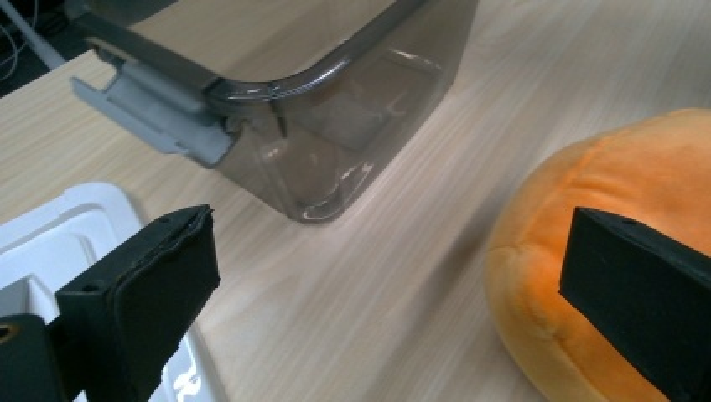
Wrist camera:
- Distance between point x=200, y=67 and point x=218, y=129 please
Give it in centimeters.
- 2.5cm
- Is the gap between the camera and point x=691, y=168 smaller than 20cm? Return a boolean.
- true
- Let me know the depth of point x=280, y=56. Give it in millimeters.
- 358mm
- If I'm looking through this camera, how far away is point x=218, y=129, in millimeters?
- 151mm
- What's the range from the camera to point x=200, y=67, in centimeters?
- 14.0cm
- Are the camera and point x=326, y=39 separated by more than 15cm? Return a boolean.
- true
